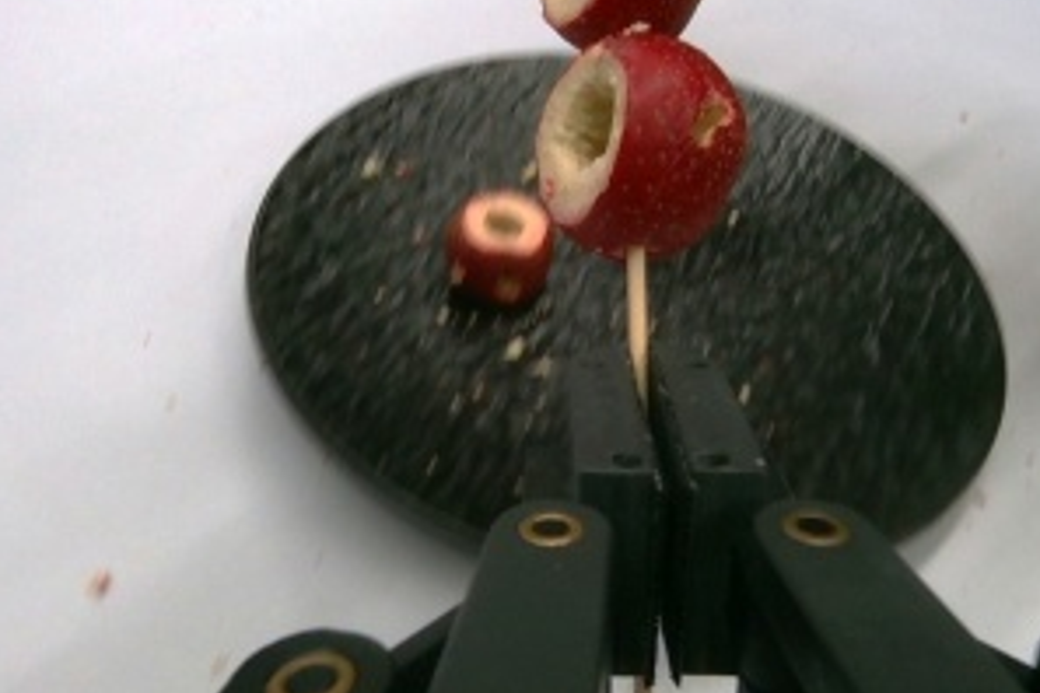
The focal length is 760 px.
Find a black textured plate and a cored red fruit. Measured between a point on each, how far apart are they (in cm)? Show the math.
Black textured plate: pixel (824, 295), depth ≈ 22.8 cm
Cored red fruit: pixel (639, 145), depth ≈ 8.4 cm
Gap across the image ≈ 7.1 cm
Depth gap = 22.8 − 8.4 = 14.4 cm
Distance = √(gap across the image² + depth gap²) = √(7.1² + 14.4²) = 16.1 cm
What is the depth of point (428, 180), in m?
0.237
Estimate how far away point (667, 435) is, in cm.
8.6
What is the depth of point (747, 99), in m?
0.278
